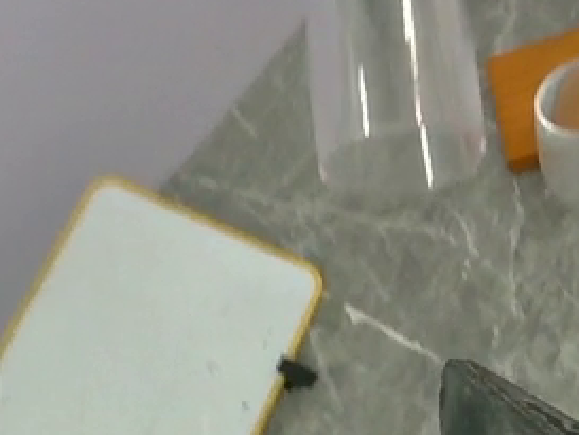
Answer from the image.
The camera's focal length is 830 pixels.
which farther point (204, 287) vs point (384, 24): point (204, 287)
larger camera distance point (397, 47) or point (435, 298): point (435, 298)
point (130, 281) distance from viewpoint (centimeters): 65.7
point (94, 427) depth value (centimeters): 60.7
